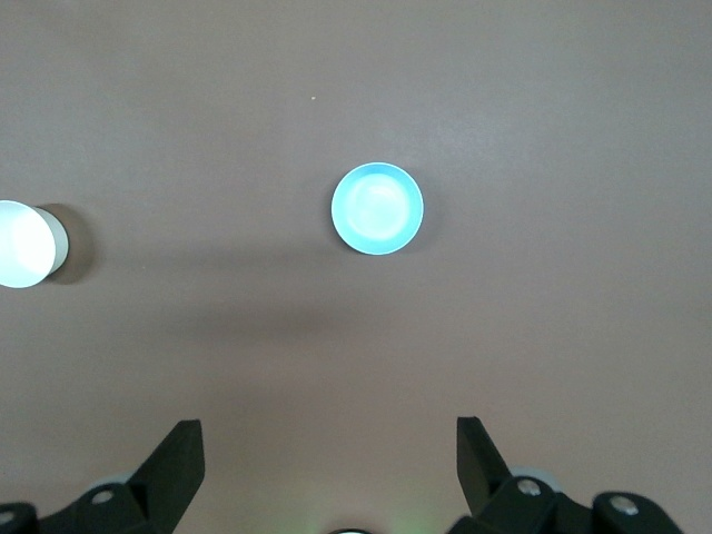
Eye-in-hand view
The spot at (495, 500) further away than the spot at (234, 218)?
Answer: No.
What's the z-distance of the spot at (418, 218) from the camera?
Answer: About 22.4 inches.
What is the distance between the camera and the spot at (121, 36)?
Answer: The camera is 22.5 inches from the spot at (121, 36).
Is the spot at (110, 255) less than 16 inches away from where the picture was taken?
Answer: No.
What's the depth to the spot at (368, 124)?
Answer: Roughly 22.9 inches from the viewpoint.
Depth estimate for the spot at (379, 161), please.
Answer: The spot at (379, 161) sits about 23.2 inches away.
